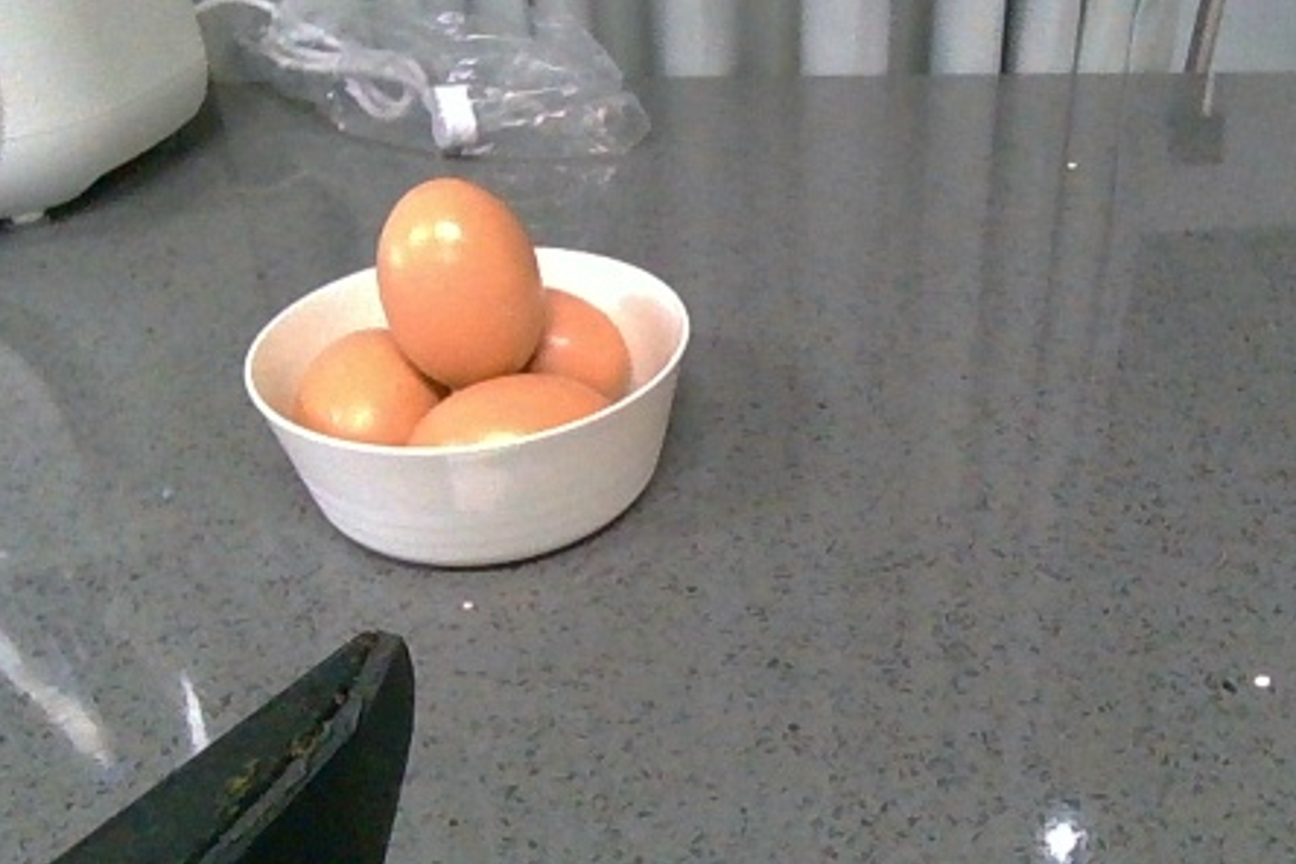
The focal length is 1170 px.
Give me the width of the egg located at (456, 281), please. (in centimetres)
Around 4.2 centimeters
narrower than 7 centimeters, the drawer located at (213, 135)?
Not in view
